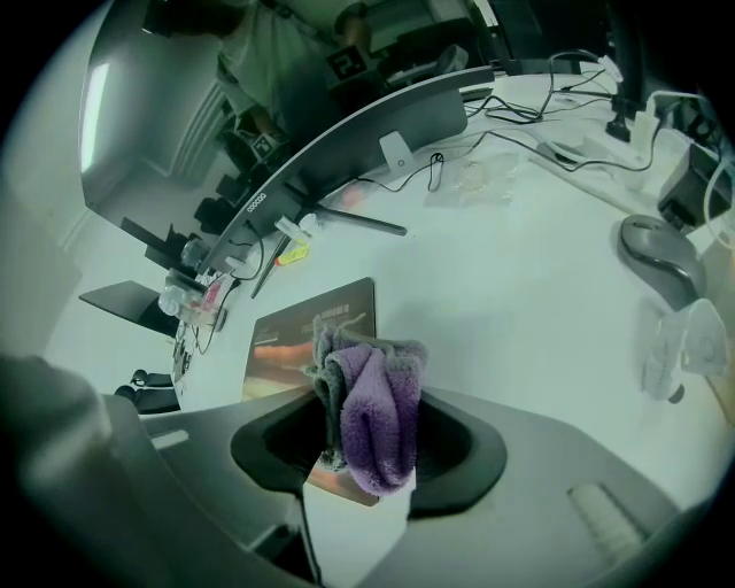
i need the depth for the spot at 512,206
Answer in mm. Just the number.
121
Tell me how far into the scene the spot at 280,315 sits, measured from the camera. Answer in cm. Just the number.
23.8
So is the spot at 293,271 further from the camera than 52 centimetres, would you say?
No.
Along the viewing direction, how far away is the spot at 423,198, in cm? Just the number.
18.6
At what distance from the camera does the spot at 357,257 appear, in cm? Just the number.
20.0
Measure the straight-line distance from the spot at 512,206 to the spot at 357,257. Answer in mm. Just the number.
170
